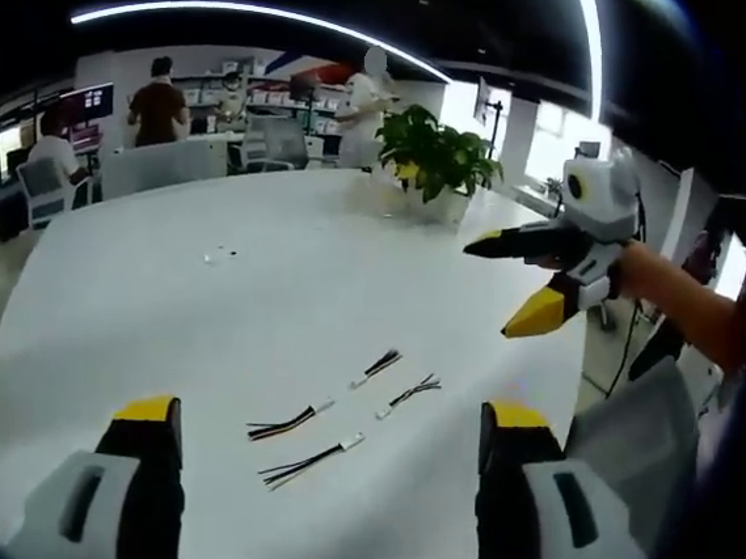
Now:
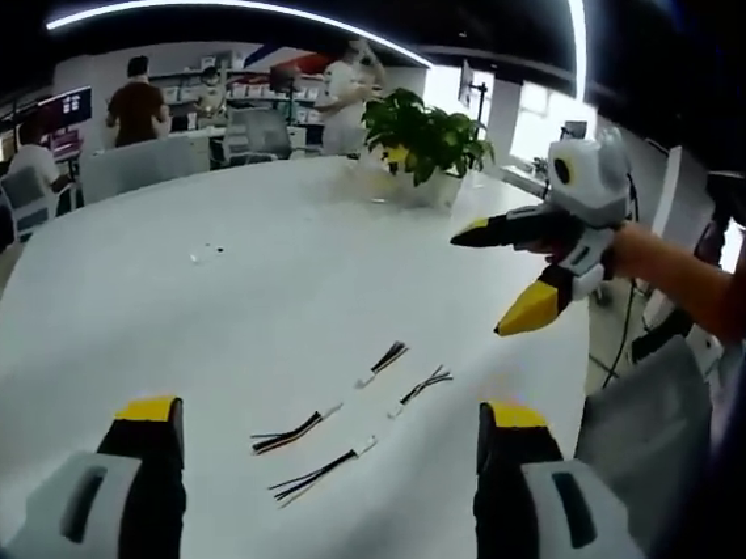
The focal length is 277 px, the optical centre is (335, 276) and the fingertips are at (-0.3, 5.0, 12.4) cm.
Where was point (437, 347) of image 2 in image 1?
[431, 355]
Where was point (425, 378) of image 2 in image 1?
[415, 385]
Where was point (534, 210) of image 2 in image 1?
[546, 225]
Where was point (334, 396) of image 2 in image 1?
[328, 394]
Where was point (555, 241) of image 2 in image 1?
[563, 257]
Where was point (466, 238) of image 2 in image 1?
[478, 248]
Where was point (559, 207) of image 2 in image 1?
[570, 223]
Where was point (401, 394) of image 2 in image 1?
[391, 398]
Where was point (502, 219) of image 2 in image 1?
[515, 231]
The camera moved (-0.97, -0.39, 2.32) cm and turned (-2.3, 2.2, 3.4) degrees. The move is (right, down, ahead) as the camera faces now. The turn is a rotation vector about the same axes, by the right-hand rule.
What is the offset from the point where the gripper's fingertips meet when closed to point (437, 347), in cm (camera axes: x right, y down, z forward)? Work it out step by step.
In image 1: (431, 355)
Lens distortion: small
Without the rotation = (431, 355) rotated by (2.3, -2.2, -3.4) degrees = (422, 337)
Disparity in x = 422 - 437 = -15 px
Pixels from centre = 422 - 335 = 87 px
Depth = (focal length * move right - pixels from centre * move ahead) / disparity = (277 * (-0.97) - 87 * 2.32) / (-15) = (-268.69 - 201.84) / (-15) = -470.53 / (-15) = 31.4 cm
Right of the camera: about 12.4 cm
Down from the camera: about 8.7 cm
From the fingertips = (right, down, depth) - fingertips = (12.4, 8.7, 31.4) - (-0.3, 5.0, 12.4) = (12.7, 3.7, 19.0) cm
Would the fingertips close on that exact spot? no
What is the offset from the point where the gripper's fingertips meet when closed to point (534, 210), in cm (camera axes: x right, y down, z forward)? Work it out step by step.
In image 1: (546, 225)
Lens distortion: too large to triangulate
Depth: about 22.1 cm
Right of the camera: about 20.1 cm
Down from the camera: about -6.7 cm
From the fingertips = (right, down, depth) - fingertips = (20.1, -6.7, 22.1) - (-0.3, 5.0, 12.4) = (20.4, -11.7, 9.7) cm
Would the fingertips close on that exact spot? no
